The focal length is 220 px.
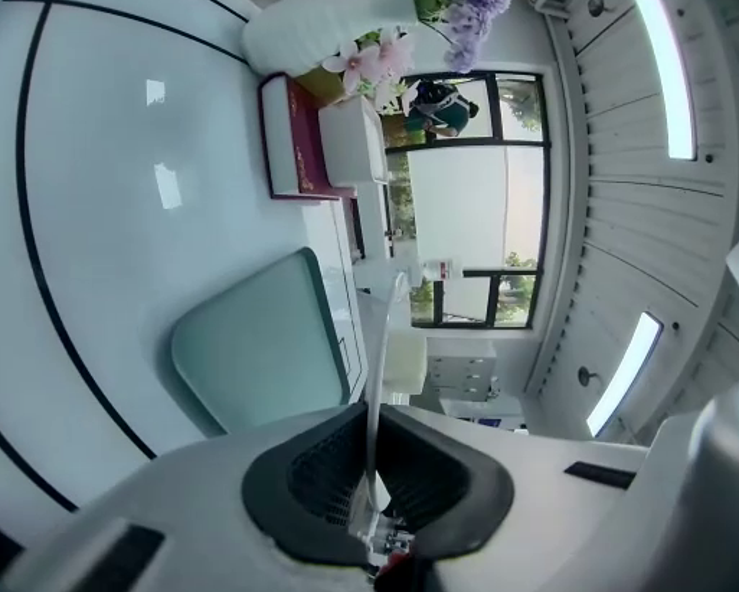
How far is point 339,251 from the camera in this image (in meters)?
0.452

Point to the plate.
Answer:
[378,370]

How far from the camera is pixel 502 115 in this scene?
2.007 m

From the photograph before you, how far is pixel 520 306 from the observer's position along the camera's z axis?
2.984 metres

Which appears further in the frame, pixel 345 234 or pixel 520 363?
pixel 520 363

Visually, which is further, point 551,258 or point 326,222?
point 551,258

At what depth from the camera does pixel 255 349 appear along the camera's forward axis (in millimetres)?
225

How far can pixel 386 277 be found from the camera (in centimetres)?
258.7

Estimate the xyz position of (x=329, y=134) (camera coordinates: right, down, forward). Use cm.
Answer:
(-5.7, -23.1, 26.7)

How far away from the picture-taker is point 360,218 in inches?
104.38

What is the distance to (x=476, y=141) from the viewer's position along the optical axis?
221.7 centimetres

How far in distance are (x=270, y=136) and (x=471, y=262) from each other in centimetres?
313.8

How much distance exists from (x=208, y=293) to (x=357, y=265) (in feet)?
8.275

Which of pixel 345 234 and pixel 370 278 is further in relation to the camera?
pixel 370 278

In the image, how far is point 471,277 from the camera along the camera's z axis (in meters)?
2.989

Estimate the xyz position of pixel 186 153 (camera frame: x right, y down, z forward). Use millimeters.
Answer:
(-159, -125, 136)

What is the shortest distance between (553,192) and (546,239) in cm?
65.2

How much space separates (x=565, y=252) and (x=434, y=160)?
205.4 cm
